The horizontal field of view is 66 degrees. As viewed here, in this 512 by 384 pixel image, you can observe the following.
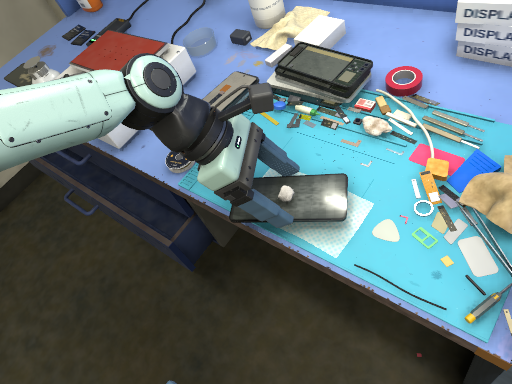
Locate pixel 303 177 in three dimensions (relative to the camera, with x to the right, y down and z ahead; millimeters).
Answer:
(68, -21, 558)

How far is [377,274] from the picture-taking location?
477mm

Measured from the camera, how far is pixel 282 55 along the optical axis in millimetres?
786

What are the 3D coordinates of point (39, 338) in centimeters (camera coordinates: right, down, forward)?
(-83.0, 56.2, 149.7)

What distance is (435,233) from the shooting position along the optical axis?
48.9 centimetres

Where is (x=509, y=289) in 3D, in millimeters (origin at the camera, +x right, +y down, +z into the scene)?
(279, 107, 429)

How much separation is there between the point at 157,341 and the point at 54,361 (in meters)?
0.41

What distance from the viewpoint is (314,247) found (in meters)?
0.52

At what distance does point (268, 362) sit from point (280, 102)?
33.89 inches

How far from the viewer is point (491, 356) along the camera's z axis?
1.331 ft

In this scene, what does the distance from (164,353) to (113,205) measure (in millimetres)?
675

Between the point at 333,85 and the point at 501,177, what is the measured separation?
29.6cm

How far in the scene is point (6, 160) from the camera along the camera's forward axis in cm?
30.7

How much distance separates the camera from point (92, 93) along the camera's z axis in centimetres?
35.6

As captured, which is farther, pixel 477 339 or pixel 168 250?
pixel 168 250

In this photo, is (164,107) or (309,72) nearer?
(164,107)

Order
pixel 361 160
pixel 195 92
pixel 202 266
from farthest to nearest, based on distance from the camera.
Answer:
pixel 202 266, pixel 195 92, pixel 361 160

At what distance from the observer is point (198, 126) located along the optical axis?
1.397ft

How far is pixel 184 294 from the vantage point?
1.44 m

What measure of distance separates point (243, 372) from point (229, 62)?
0.92 metres

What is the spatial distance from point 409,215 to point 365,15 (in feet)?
1.60

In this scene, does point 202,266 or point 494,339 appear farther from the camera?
point 202,266

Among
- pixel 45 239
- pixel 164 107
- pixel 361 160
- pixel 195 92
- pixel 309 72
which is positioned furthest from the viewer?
pixel 45 239
